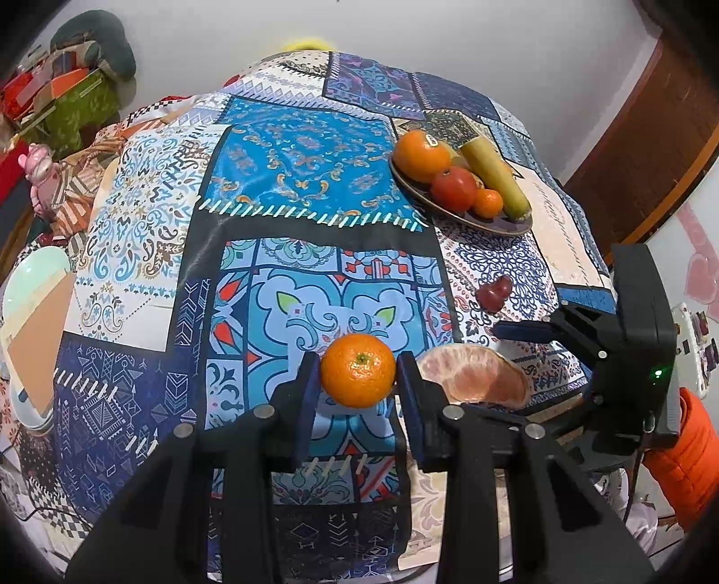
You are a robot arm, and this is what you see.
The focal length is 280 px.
In the real scene, the little tangerine @ (487, 202) and the patchwork tablecloth @ (287, 180) are separated by 0.21 m, point to point.
The estimated depth of the yellow-green banana @ (492, 178) from the camera is 0.27 m.
The plate @ (508, 225) has a depth from the camera of 0.29 m.
Measured from the camera, the tomato @ (454, 188) sits behind the small mandarin @ (358, 375) by 0.13 m.
The camera depth at the patchwork tablecloth @ (287, 180) is 0.24 m.
The distance from the camera to the peeled pomelo segment @ (472, 375) comes out to 0.17 m.
When the little tangerine @ (487, 202) and the point at (518, 165) are compared by camera distance, the farther is the point at (518, 165).
A string stretched from the tomato @ (454, 188) to the yellow-green banana @ (492, 178) would measure 0.07 m.
